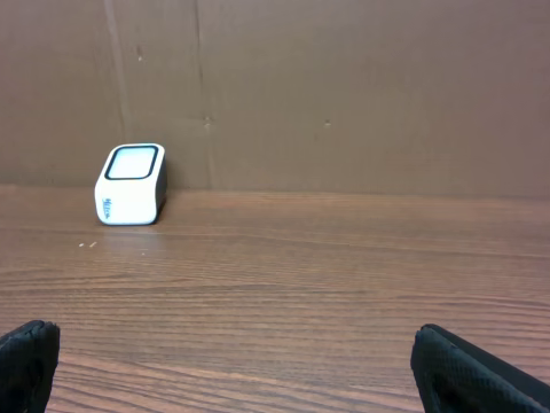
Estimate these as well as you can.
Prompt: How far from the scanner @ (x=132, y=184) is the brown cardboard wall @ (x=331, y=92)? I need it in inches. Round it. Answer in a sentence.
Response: The actual distance between the brown cardboard wall @ (x=331, y=92) and the scanner @ (x=132, y=184) is close to 13 in.

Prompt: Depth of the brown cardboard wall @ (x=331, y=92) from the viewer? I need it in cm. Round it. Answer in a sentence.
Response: The distance from the camera to the brown cardboard wall @ (x=331, y=92) is 57 cm.

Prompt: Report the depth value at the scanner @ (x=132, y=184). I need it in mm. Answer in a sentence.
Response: Seen from the camera, the scanner @ (x=132, y=184) lies at a depth of 510 mm.

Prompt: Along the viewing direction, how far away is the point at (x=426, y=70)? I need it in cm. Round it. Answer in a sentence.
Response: Measured from the camera, the point at (x=426, y=70) is 54 cm away.

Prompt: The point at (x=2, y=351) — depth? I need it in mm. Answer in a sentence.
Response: Measured from the camera, the point at (x=2, y=351) is 69 mm away.

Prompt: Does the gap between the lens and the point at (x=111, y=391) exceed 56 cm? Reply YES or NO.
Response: NO

